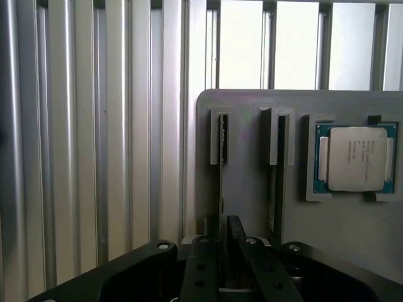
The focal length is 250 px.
1. Does the processor chip at (355, 158) have a width larger than 20 millimetres?
yes
2. Find the real distance, not the image one, between the processor chip at (355, 158) and the ram at (222, 158). Report lengths in mm. A rough figure will do. Don't use digits.
eighty-seven millimetres
